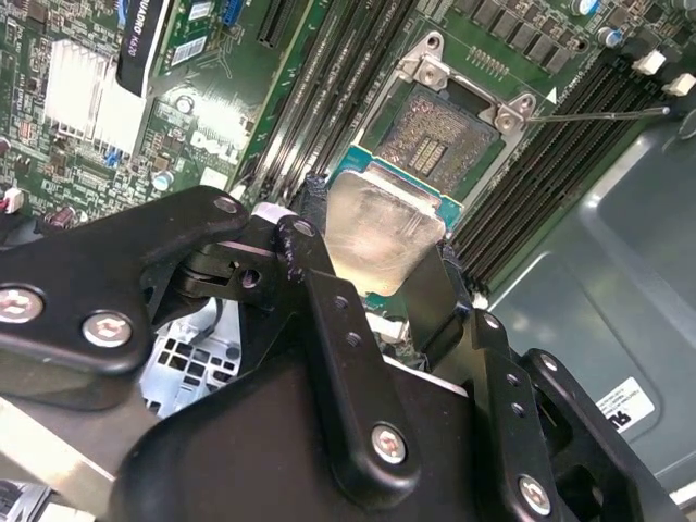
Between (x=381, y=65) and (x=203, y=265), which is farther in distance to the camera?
(x=381, y=65)

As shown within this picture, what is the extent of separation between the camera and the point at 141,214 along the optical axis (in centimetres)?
8.6

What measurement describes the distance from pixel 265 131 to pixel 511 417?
168mm

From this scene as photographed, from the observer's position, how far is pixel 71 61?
196 millimetres

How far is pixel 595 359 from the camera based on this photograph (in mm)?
195

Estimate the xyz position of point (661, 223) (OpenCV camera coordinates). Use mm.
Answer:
(145, -16, 195)

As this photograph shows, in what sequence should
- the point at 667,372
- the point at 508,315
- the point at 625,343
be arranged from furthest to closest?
the point at 508,315 → the point at 625,343 → the point at 667,372

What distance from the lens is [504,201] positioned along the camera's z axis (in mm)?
242

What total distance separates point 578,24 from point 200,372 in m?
0.301

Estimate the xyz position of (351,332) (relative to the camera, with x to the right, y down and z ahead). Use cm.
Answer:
(0.1, 1.4, 8.0)

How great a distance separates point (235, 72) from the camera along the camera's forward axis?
0.678 feet

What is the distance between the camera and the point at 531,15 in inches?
7.51

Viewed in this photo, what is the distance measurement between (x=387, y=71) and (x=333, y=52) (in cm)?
2.7

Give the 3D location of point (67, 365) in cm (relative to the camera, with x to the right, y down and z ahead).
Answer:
(-3.5, 1.4, 5.4)

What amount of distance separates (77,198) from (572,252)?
0.916 ft

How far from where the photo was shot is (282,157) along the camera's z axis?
227mm

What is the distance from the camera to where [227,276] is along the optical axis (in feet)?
0.342

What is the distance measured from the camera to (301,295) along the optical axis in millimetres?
88

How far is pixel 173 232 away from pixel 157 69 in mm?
83

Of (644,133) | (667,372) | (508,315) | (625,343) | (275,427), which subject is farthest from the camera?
(508,315)

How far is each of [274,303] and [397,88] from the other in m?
0.146

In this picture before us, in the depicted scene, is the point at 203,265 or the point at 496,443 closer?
the point at 496,443

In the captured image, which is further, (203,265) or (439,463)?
(203,265)
